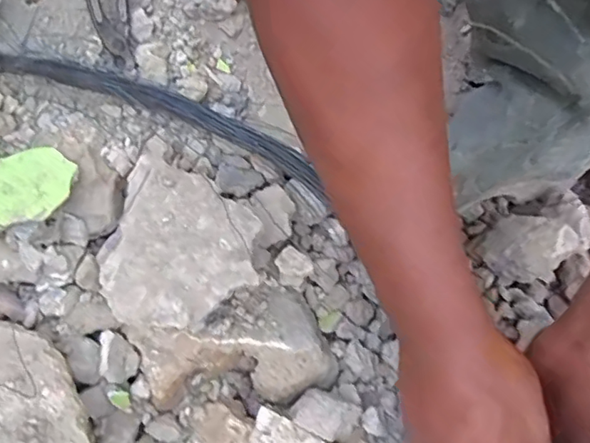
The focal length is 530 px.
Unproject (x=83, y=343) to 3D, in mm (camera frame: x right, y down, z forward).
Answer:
(-162, 93, 391)

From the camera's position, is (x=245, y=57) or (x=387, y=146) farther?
(x=245, y=57)

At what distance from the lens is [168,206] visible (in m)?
0.400

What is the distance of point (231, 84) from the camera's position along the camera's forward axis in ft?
1.657

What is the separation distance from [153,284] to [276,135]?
0.701 ft

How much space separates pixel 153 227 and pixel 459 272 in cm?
21.2

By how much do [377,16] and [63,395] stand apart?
0.301 meters

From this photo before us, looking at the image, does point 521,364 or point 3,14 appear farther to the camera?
point 3,14

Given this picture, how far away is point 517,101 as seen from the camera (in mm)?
456

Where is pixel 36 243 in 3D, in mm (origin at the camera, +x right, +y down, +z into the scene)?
(-200, 17, 386)

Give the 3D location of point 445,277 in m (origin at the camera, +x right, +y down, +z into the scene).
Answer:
(0.079, 0.029, 0.302)

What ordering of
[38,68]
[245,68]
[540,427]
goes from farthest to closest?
[245,68] > [38,68] > [540,427]

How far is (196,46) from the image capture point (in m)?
0.503

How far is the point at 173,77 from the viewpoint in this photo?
490mm

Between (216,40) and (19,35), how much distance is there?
185mm

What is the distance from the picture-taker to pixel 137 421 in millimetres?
395

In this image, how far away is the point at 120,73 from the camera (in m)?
0.472

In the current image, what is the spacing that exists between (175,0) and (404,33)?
13.11 inches

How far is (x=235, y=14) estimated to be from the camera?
0.510 m

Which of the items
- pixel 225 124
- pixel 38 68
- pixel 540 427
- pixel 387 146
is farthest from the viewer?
pixel 225 124

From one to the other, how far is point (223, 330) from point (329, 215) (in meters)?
0.145

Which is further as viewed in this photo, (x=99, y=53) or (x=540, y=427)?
(x=99, y=53)

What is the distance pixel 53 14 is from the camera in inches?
18.33
